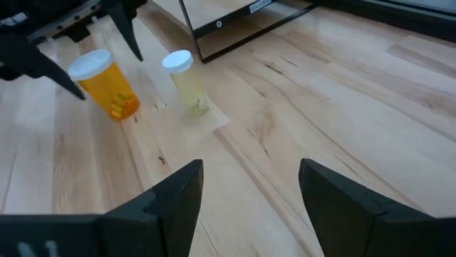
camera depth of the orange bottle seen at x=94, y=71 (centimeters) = 21.8
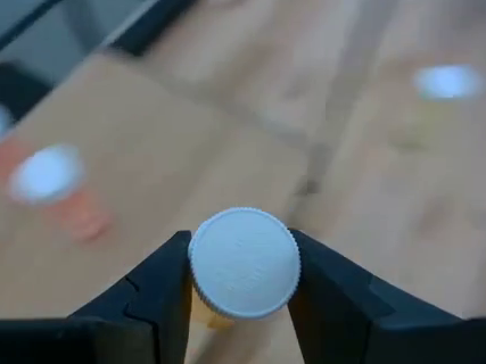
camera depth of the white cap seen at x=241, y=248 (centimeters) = 8.8
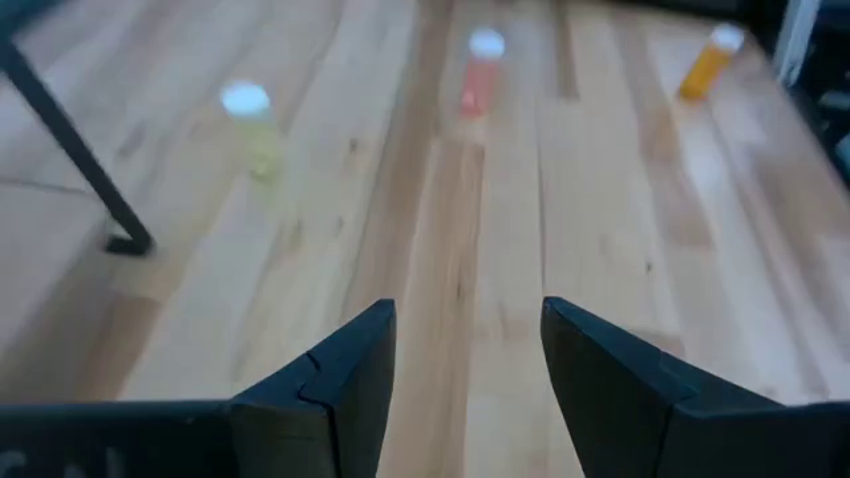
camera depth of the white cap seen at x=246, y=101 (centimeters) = 25.6
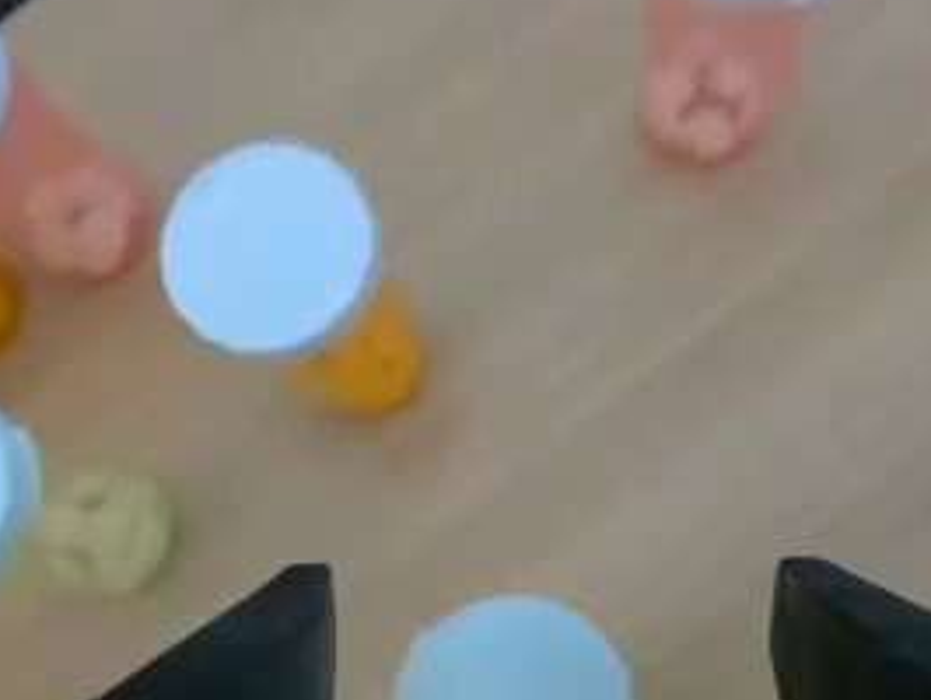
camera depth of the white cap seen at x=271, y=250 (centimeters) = 13.7
